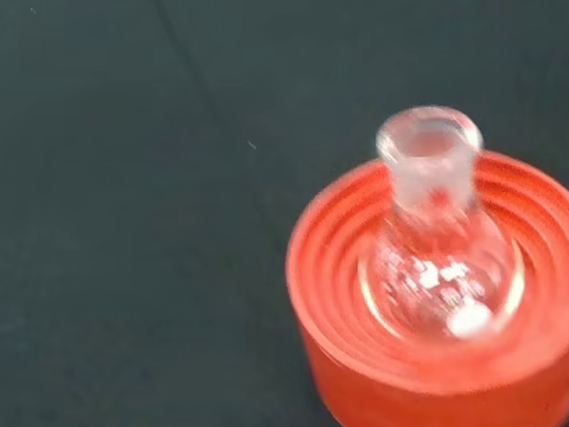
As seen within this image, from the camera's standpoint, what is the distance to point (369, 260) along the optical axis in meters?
0.269

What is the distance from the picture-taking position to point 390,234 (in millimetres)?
255

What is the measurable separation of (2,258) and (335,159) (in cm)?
15.1

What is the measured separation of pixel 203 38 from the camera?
0.445 meters

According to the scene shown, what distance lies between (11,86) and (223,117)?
127 mm

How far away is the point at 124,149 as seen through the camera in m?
0.397

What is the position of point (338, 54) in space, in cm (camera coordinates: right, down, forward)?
(2.6, -7.8, 41.6)

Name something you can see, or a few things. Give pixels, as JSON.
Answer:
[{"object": "red ribbed ring stand", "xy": [448, 390]}, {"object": "small clear round-bottom flask", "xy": [438, 264]}]

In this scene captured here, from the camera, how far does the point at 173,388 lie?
30.3 centimetres

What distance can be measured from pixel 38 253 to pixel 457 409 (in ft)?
0.662

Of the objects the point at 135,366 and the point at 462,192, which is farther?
the point at 135,366

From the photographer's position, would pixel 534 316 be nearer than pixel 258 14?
Yes

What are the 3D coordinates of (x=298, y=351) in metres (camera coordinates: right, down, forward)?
(0.005, 0.049, 0.305)

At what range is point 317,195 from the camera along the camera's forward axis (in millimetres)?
355

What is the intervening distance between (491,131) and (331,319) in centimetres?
14.3

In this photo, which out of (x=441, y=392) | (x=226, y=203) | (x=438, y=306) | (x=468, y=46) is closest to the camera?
(x=441, y=392)

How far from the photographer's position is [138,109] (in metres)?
0.416

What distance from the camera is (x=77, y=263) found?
353 millimetres
